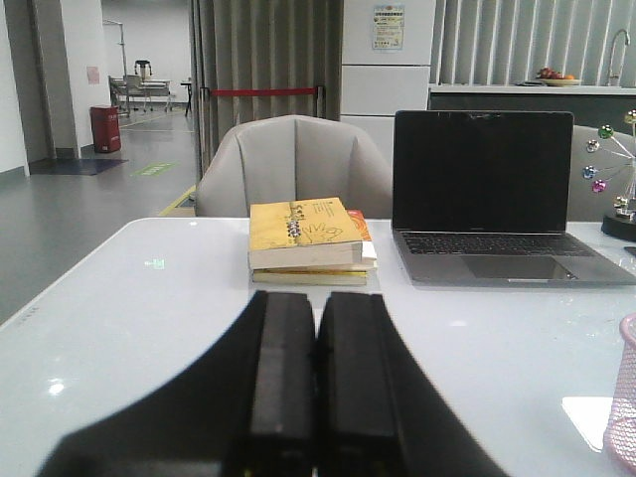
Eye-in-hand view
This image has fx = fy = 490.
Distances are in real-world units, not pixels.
The Euclidean distance from the point at (57, 369) to the point at (317, 221) measures 14.0 inches.
The z-distance from the camera to the point at (301, 176) is 47.0 inches.
Given the point at (133, 320) and the point at (317, 221), the farther one from the lens is the point at (317, 221).
The actual distance between the point at (176, 276) and the point at (273, 375) is close to 24.0 inches.
The distance from the point at (301, 176) to the point at (133, 320) is 27.5 inches.
